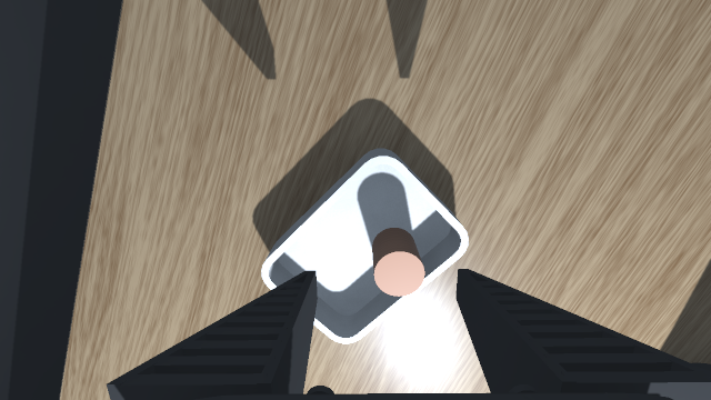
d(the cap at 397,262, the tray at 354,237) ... 0.038 m
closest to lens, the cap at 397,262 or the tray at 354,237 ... the cap
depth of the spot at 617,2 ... 0.164 m
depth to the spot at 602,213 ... 0.196 m
